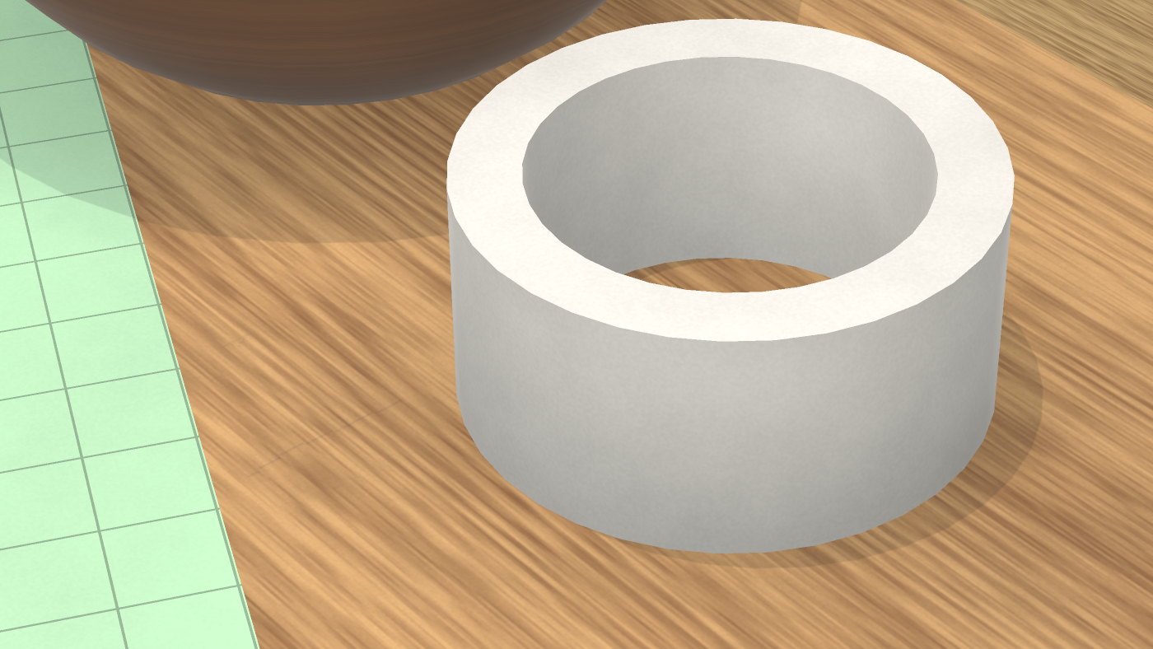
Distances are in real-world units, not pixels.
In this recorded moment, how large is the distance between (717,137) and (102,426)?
13.2 cm

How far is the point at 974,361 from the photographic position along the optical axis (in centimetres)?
55.8

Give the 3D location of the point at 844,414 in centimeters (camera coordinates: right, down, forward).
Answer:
(4.7, 1.6, 54.0)

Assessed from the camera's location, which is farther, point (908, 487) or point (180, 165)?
point (180, 165)

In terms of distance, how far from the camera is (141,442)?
581 mm

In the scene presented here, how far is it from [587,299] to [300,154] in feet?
0.459

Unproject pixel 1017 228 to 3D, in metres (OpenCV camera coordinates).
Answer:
(0.090, -0.020, 0.633)

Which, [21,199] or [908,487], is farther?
[21,199]

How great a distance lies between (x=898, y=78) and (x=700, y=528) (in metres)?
0.099

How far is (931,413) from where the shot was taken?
553 millimetres

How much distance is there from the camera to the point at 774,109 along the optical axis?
60.3cm

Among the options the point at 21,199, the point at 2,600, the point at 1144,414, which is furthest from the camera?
the point at 21,199

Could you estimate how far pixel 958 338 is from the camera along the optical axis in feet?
1.800

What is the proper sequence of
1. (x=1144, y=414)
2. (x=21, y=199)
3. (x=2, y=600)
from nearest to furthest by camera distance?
(x=2, y=600), (x=1144, y=414), (x=21, y=199)

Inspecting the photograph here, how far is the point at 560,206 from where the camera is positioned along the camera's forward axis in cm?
59.8

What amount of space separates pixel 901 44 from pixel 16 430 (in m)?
0.222

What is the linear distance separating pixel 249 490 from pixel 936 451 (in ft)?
0.414

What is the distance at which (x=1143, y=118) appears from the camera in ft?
2.180

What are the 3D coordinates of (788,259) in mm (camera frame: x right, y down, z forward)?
(43, -13, 623)

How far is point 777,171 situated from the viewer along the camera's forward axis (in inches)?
24.06

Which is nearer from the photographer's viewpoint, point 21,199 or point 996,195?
point 996,195

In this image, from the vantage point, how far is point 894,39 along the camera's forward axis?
69.1cm

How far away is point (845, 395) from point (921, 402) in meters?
0.019
